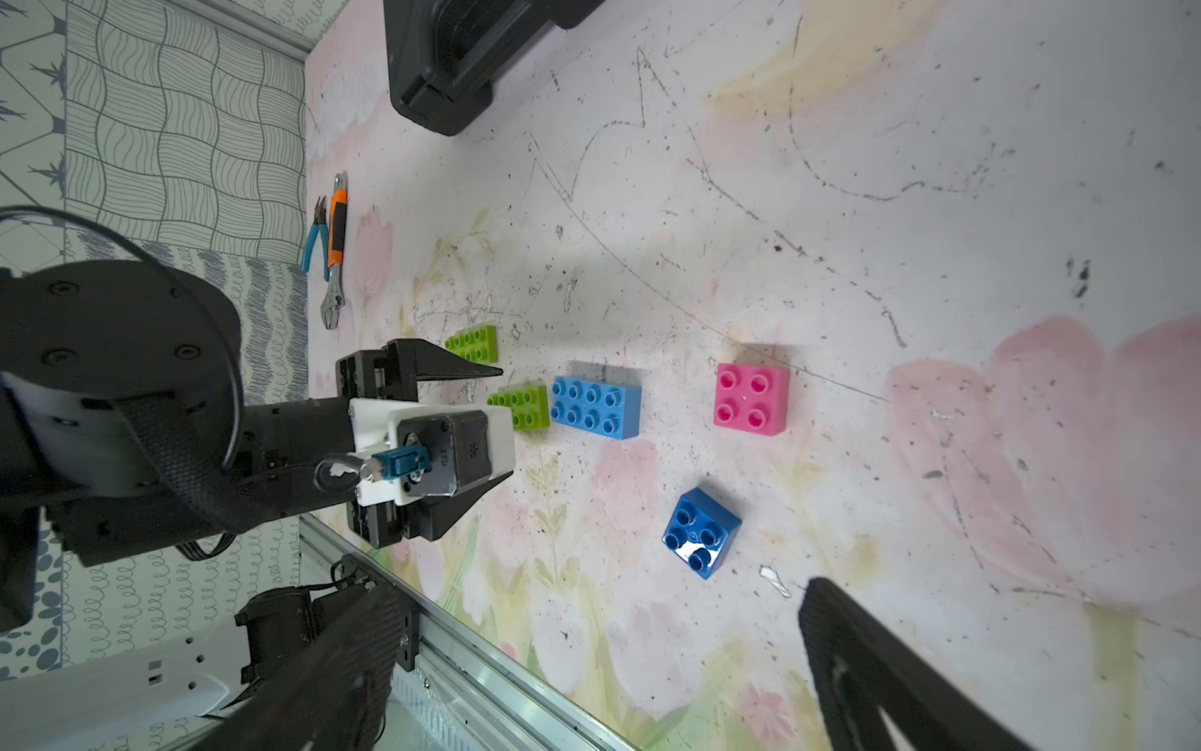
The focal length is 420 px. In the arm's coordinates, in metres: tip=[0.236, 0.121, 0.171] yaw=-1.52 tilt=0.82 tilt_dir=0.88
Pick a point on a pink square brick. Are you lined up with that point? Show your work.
Pink square brick: at (751, 398)
Spot straight below the gripper: (789, 486)
Error right in the picture: about -0.012 m
Error up in the picture: about 0.044 m
Picture right, in the arm's axes = (cos(yaw), sin(yaw)) = (cos(-1.52), sin(-1.52)) = (0.051, -0.999)
Picture up, in the arm's axes = (-sin(yaw), cos(yaw)) = (0.999, 0.051)
Move = error right * picture right + error up * picture up = -0.012 * (0.051, -0.999) + 0.044 * (0.999, 0.051) = (0.043, 0.014) m
Target = tip + move = (0.236, 0.121) + (0.043, 0.014) = (0.279, 0.135) m
Distance to move = sqrt(0.043^2 + 0.014^2) = 0.045 m
Lined up (within 0.02 m)? 0.045 >= 0.02, so no
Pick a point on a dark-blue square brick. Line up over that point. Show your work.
Dark-blue square brick: at (701, 532)
Spot straight below the gripper: (789, 486)
Error right in the picture: about -0.040 m
Error up in the picture: about -0.025 m
Picture right, in the arm's axes = (cos(yaw), sin(yaw)) = (cos(-1.52), sin(-1.52)) = (0.051, -0.999)
Picture up, in the arm's axes = (-sin(yaw), cos(yaw)) = (0.999, 0.051)
Move = error right * picture right + error up * picture up = -0.040 * (0.051, -0.999) + (-0.025) * (0.999, 0.051) = (-0.027, 0.039) m
Target = tip + move = (0.236, 0.121) + (-0.027, 0.039) = (0.209, 0.160) m
Distance to move = sqrt((-0.027)^2 + 0.039^2) = 0.047 m
Already lined up (within 0.02 m)? 0.047 >= 0.02, so no
